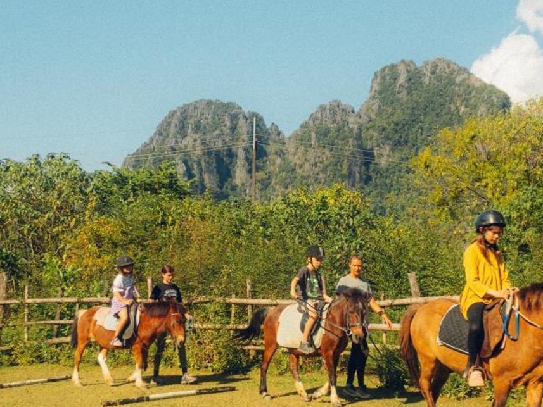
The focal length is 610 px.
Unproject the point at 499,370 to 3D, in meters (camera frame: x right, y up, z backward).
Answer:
(2.36, -1.74, -6.08)

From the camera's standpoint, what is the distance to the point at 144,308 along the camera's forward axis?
11.8m

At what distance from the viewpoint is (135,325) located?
38.5 feet

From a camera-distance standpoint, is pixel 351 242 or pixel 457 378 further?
pixel 351 242

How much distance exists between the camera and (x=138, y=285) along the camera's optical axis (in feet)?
56.5

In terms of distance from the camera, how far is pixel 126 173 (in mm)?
63062

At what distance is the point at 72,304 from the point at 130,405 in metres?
7.15

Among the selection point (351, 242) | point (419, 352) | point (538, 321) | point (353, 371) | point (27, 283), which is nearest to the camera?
point (538, 321)

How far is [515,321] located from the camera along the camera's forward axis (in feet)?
19.7

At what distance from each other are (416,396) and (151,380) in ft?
18.0

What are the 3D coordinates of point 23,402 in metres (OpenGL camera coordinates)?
(-4.19, -3.41, -10.49)

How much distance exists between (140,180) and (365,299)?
52.0m

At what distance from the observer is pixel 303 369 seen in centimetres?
1282

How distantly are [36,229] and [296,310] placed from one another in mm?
26679

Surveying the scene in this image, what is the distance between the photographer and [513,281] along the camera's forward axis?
10.1 m

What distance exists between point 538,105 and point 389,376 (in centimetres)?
3562

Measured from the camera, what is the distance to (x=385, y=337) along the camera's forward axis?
36.6 feet

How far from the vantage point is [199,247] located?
16185mm

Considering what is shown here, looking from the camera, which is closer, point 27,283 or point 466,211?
point 27,283

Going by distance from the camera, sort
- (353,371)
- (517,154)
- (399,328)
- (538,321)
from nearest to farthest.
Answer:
1. (538,321)
2. (399,328)
3. (353,371)
4. (517,154)

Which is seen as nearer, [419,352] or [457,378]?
[419,352]

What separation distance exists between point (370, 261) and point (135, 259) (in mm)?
10070

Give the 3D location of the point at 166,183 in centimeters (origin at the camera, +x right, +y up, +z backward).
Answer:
(-982, 175, -5917)
